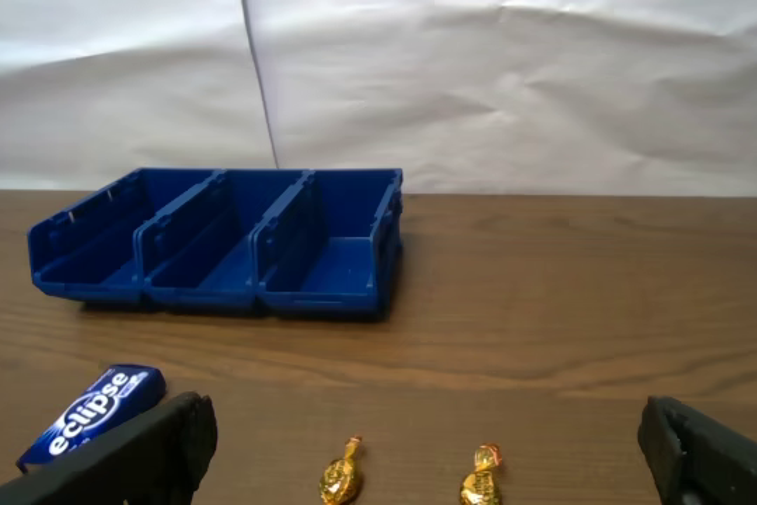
In the end effector's frame, what displacement reaches the gold candy @ (339, 483)? Round it.
Answer:
left: 5 cm, down: 16 cm, forward: 9 cm
I need the distance from the fingertips to the blue mint pack. Round it.
Answer:
28 cm
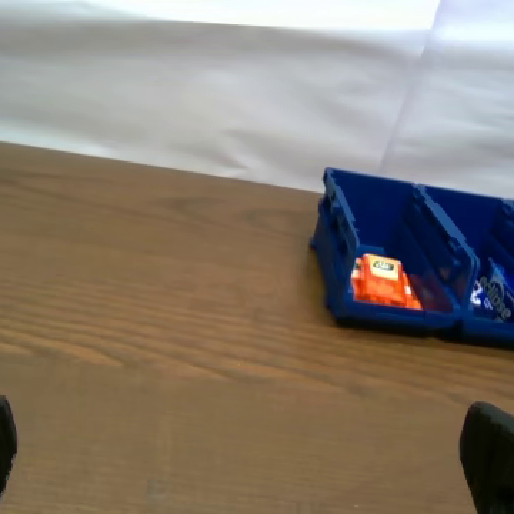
I need the distance from the fingertips to the blue packet. Round it.
Answer:
39 cm
